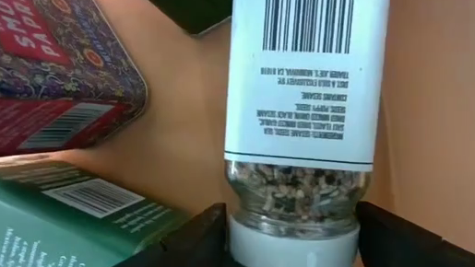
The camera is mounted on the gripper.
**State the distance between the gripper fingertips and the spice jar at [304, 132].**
Roughly 39 millimetres.

